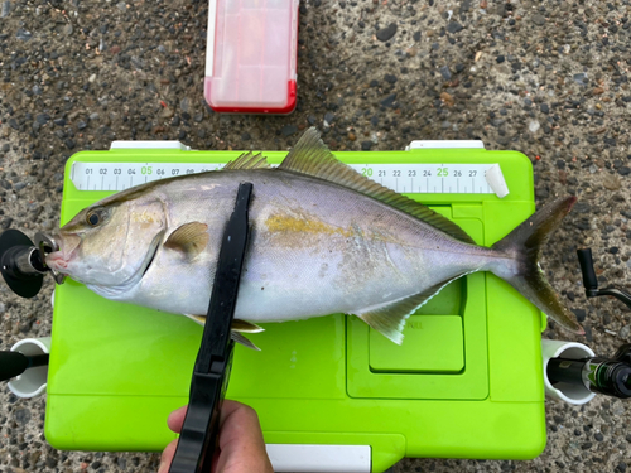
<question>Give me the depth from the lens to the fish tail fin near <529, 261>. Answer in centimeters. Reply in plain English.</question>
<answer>The camera sees the fish tail fin near <529, 261> at a depth of 36.9 centimeters.</answer>
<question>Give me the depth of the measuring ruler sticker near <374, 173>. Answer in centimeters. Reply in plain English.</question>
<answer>The camera sees the measuring ruler sticker near <374, 173> at a depth of 39.9 centimeters.</answer>
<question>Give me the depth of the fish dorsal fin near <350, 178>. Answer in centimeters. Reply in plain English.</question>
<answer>The camera sees the fish dorsal fin near <350, 178> at a depth of 36.6 centimeters.</answer>
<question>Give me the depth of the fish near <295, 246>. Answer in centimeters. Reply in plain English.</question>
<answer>The camera sees the fish near <295, 246> at a depth of 33.9 centimeters.</answer>
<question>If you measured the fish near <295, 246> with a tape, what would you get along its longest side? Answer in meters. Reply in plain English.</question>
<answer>Lengthwise, the fish near <295, 246> comes in at around 0.291 meters.</answer>
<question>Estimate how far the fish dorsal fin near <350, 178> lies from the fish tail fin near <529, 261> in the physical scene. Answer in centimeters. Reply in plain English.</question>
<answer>The distance of the fish tail fin near <529, 261> from the fish dorsal fin near <350, 178> is about 12.7 centimeters.</answer>
